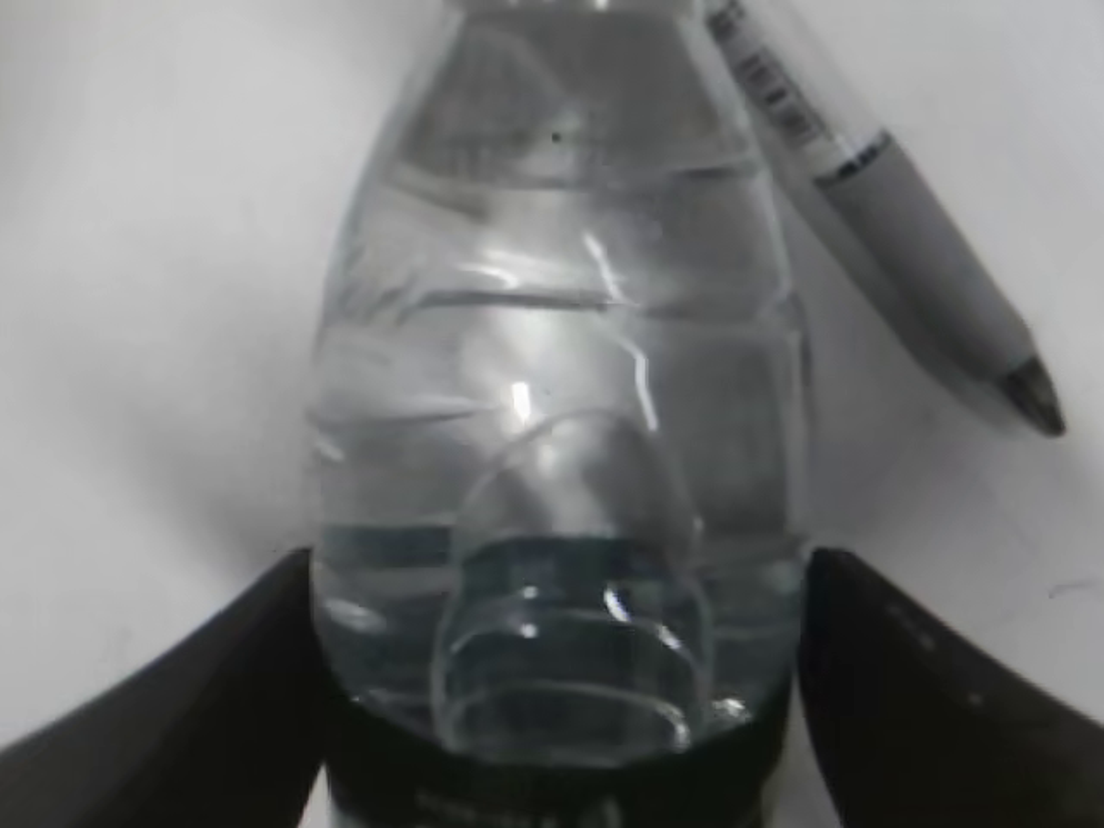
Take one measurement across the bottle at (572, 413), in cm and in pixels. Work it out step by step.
Physical size ~ 7.8 cm
Endpoints: (311, 413), (806, 413)
Size in pixels = 806 - 311 = 495 px
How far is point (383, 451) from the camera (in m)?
0.120
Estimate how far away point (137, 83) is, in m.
0.118
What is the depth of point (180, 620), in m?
0.147
